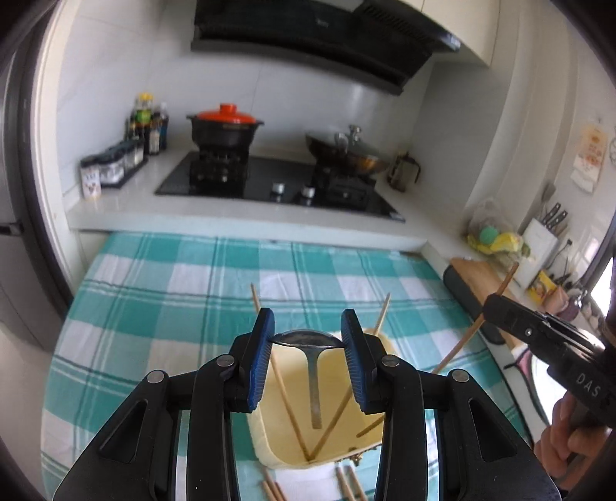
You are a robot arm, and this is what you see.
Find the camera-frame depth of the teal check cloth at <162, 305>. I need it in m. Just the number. 0.34
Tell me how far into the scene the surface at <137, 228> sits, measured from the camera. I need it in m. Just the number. 0.44
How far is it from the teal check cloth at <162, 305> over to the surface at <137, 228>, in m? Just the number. 0.23
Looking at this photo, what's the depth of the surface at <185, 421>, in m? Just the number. 0.18
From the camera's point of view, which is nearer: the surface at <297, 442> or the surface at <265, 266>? surface at <297, 442>
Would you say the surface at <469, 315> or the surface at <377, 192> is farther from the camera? surface at <377, 192>
